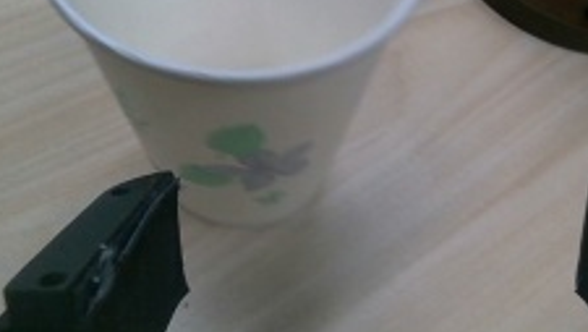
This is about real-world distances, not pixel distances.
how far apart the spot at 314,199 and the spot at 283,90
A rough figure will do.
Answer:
73 millimetres
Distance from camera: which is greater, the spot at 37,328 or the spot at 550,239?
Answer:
the spot at 550,239
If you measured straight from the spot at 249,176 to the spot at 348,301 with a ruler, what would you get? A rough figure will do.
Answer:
49 millimetres
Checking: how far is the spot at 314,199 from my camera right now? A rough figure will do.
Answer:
166 millimetres
